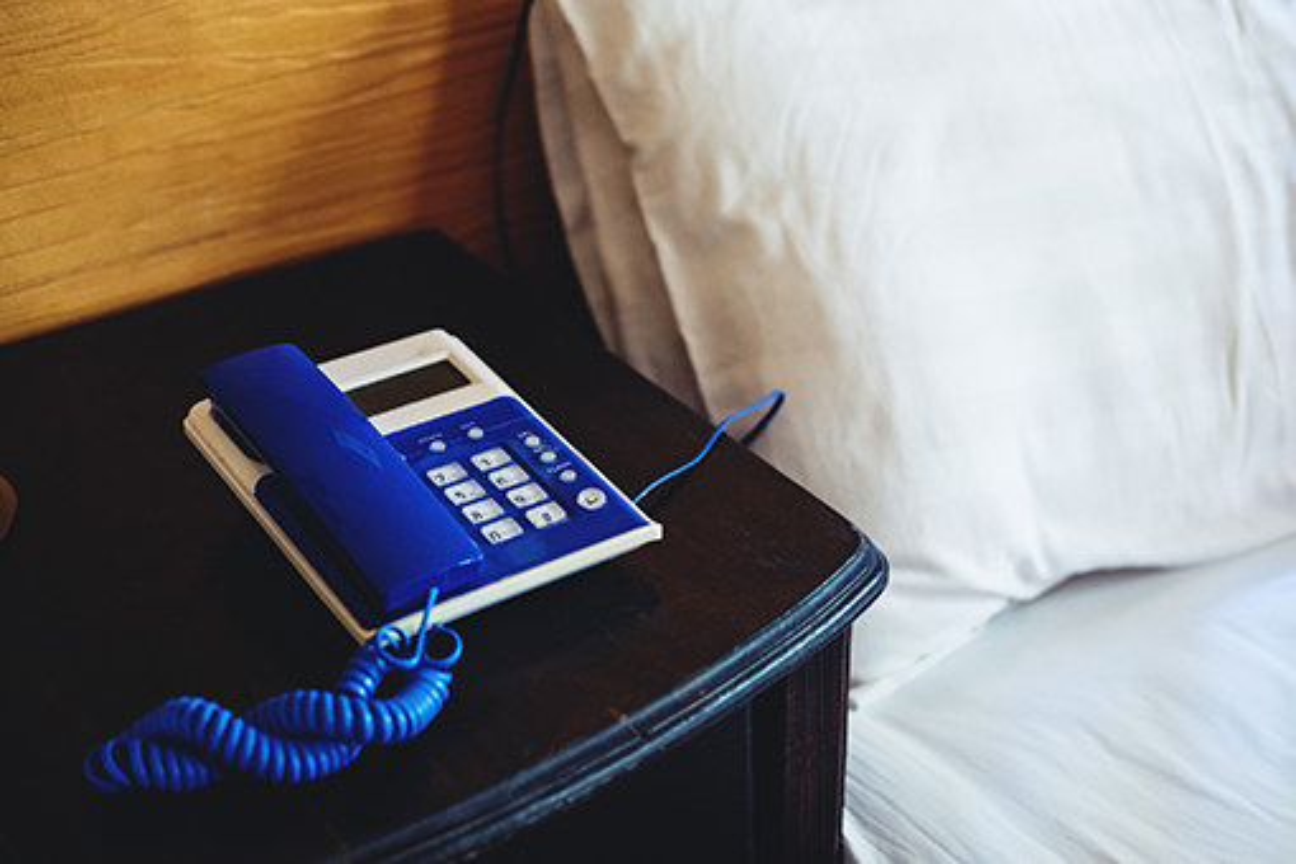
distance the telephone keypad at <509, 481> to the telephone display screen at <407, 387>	105 mm
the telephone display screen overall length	61 mm
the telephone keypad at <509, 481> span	101 mm
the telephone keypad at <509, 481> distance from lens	862 mm
